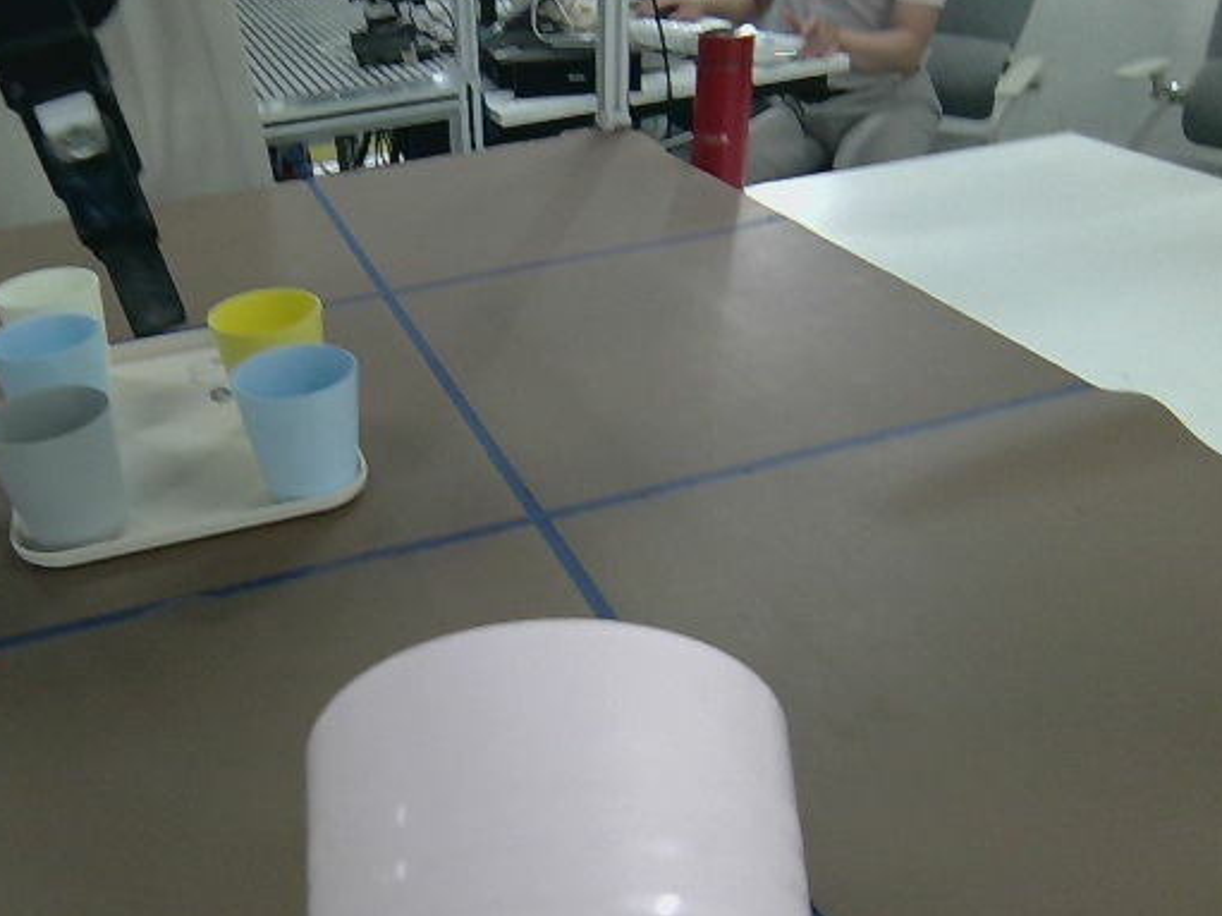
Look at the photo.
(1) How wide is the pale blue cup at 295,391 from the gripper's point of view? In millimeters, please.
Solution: Best guess: 66 millimeters.
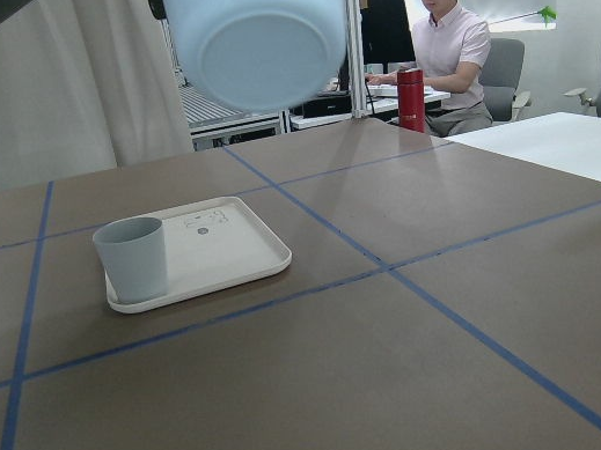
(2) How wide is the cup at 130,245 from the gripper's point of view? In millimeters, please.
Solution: Best guess: 66 millimeters.
